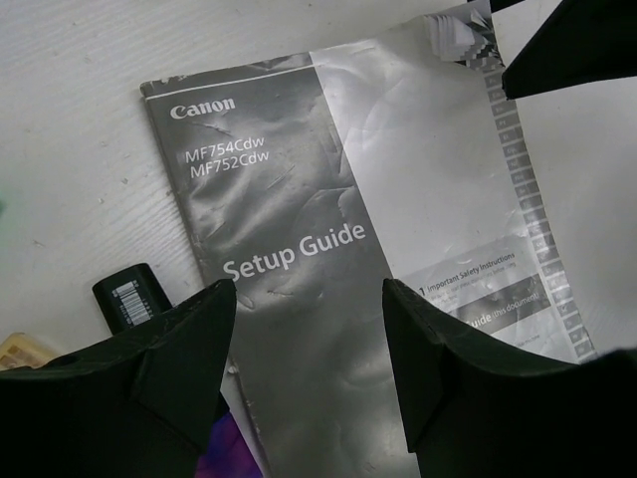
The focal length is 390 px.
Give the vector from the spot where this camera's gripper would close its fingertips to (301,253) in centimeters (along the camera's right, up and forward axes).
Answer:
(-0.4, 1.2, 3.6)

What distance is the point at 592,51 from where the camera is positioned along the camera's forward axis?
14.2 centimetres

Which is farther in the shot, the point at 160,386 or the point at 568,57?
the point at 568,57

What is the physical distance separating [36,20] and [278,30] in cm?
11.5

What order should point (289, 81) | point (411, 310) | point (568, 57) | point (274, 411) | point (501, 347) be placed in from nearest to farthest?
point (501, 347), point (411, 310), point (568, 57), point (274, 411), point (289, 81)

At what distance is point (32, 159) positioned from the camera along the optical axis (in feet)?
0.544

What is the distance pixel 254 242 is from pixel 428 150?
4.06 inches

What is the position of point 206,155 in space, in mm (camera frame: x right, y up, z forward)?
(-54, 42, 183)

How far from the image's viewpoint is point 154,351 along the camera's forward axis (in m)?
0.080

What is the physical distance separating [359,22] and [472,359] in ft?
0.749

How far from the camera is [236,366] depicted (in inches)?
6.76

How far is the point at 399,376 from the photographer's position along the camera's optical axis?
0.381 ft

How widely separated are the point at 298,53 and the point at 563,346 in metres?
0.218

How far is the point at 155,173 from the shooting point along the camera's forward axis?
7.15 inches

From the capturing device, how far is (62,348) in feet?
0.515

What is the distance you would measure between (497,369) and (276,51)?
205mm

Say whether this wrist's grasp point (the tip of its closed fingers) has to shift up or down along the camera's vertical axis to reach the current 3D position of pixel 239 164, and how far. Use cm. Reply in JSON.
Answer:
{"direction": "up", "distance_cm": 5.5}

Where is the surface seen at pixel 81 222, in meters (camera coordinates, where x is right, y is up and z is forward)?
(-0.104, 0.010, 0.167)

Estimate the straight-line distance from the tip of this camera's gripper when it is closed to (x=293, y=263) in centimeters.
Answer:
3.7

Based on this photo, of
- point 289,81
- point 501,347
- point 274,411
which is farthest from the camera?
point 289,81

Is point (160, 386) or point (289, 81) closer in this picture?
point (160, 386)

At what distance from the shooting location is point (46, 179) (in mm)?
166

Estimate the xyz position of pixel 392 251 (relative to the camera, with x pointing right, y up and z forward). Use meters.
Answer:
(0.036, -0.003, 0.196)

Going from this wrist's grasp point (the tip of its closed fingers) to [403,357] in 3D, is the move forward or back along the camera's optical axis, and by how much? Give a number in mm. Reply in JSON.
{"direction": "back", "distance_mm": 41}

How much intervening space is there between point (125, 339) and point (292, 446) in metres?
0.112

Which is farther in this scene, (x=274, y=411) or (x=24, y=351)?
(x=274, y=411)

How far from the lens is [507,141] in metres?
0.210
